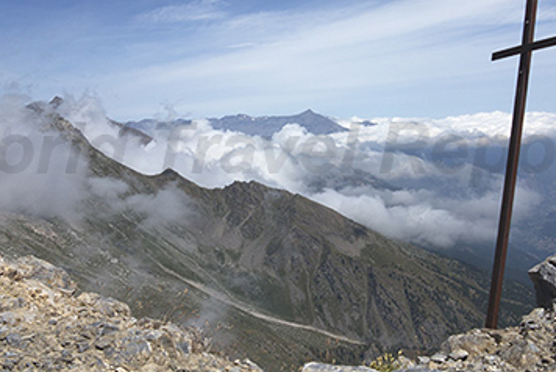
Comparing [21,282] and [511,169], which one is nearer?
[511,169]

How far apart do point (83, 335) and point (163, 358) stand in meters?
2.29

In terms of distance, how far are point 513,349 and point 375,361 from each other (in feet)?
12.4

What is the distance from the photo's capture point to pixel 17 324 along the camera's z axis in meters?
13.1

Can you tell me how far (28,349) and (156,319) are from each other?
3628 millimetres

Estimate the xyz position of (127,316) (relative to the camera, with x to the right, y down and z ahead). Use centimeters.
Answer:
(-463, 398, 1493)

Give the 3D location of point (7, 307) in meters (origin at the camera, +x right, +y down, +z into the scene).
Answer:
(-7.58, 3.34, 13.66)

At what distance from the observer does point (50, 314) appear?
45.4ft

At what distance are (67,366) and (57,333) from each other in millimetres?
1259

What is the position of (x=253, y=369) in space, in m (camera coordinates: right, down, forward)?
(-0.64, 5.07, 13.41)

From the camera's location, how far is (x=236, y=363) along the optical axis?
1342cm

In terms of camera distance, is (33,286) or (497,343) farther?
(33,286)

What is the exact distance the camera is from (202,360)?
12.9m

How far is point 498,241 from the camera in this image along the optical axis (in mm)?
12596

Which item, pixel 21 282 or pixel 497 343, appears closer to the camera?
pixel 497 343

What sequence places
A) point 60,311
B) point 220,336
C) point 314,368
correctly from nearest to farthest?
1. point 314,368
2. point 60,311
3. point 220,336

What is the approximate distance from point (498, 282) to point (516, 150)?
3602mm

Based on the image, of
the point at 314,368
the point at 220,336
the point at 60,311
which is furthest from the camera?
the point at 220,336

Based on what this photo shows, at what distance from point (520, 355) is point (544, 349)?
60 cm

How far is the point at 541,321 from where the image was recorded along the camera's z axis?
40.3ft

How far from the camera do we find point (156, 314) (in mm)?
16118

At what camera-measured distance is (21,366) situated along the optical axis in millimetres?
11856

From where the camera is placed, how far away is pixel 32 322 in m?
13.3
